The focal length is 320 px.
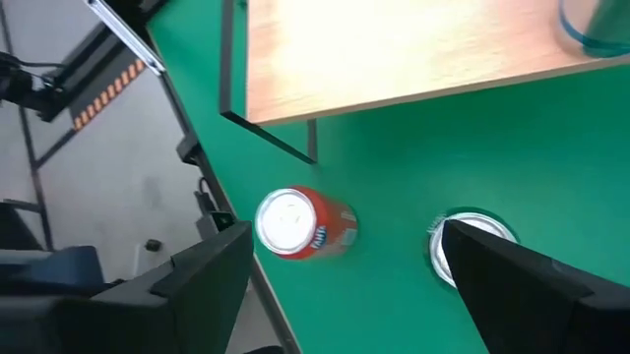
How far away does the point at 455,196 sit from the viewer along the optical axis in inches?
13.21

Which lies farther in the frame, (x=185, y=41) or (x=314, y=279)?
(x=185, y=41)

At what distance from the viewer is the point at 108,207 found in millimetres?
1719

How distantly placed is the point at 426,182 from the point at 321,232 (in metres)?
0.149

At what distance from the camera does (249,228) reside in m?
0.100

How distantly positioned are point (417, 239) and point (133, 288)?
0.321 m

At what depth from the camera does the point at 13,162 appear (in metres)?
2.182

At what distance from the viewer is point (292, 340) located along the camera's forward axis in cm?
37.5

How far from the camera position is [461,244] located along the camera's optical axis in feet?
0.308

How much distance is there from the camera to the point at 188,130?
1.605 ft

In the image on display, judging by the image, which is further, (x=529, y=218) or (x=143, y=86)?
(x=143, y=86)

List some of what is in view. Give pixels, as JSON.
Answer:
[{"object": "silver-topped can", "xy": [485, 223]}]

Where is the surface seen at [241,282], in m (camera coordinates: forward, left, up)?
(0.092, 0.022, -0.030)

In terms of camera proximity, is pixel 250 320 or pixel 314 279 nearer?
pixel 314 279

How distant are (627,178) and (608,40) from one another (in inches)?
7.39

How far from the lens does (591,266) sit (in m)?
0.283

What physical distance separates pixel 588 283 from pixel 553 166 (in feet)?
0.997

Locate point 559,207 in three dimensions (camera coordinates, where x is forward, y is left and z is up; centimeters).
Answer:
(29.9, -23.2, -2.8)
